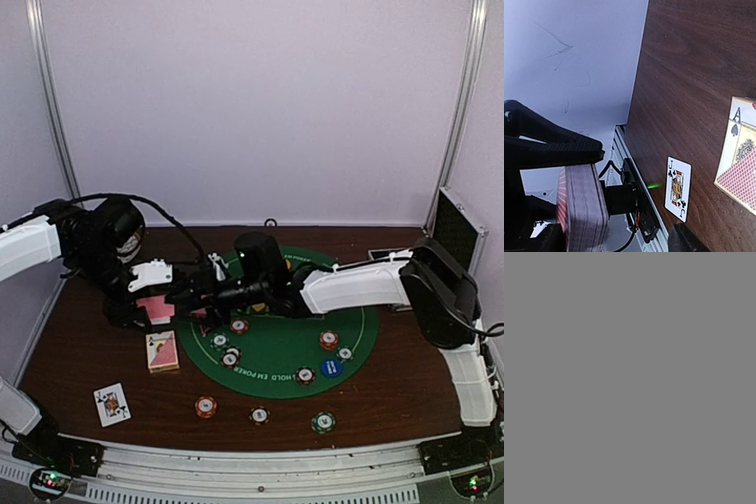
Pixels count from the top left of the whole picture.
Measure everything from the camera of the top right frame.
I need to center on the deck at <584, 218>. Shift left or right?

left

What's the vertical misalignment between the gripper heading and the deck at <584, 218>, seen in the wrist cam? Round it.

It's 2 cm up.

